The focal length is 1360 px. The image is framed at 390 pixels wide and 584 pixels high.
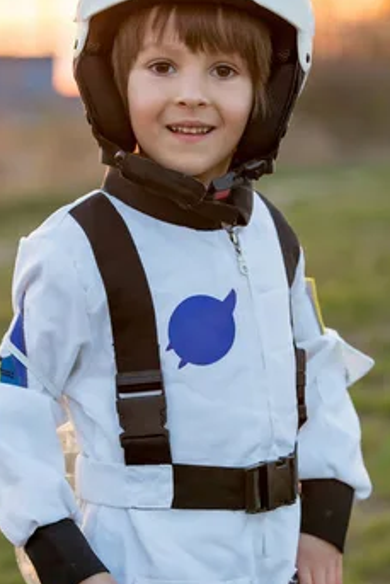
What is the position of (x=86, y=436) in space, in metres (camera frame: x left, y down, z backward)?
(0.18, 0.24, -2.28)

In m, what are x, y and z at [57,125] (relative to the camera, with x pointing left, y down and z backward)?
(1.66, -2.01, -16.45)

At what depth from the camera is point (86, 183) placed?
16896mm

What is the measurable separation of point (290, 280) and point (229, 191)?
0.22m

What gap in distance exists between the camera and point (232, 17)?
89.2 inches

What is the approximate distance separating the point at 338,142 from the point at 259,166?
1895cm

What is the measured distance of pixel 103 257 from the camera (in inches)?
87.6

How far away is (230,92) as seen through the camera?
2269 mm

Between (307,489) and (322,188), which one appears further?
(322,188)

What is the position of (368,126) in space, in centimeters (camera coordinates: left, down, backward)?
(-268, -255, -2107)

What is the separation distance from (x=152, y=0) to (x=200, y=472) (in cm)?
78

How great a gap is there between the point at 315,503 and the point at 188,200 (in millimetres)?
629

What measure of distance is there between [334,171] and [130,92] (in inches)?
692

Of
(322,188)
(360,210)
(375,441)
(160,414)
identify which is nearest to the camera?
(160,414)

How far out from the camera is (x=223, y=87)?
2.27 meters

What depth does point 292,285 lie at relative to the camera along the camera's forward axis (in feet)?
8.19

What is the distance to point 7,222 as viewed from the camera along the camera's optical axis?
16.0m

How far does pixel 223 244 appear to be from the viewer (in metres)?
2.33

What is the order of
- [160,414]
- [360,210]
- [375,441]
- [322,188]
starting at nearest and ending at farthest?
[160,414], [375,441], [360,210], [322,188]

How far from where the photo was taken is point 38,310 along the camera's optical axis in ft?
7.23

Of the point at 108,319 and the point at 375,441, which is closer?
the point at 108,319

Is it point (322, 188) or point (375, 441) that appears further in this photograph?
point (322, 188)

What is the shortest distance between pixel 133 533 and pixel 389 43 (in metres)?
19.0
